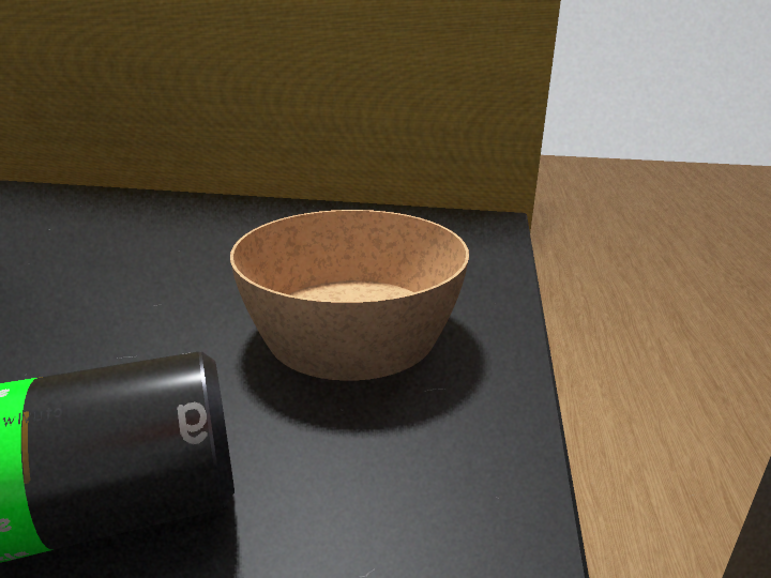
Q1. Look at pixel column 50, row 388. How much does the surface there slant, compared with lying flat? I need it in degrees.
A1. 2°

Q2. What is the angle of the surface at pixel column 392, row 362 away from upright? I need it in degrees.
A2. 22°

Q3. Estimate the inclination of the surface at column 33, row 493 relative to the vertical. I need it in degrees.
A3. 20°

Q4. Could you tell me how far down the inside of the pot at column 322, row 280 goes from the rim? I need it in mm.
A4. 40 mm

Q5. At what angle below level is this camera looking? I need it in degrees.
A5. 26°

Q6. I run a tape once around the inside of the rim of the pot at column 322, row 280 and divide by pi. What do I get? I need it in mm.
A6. 113 mm

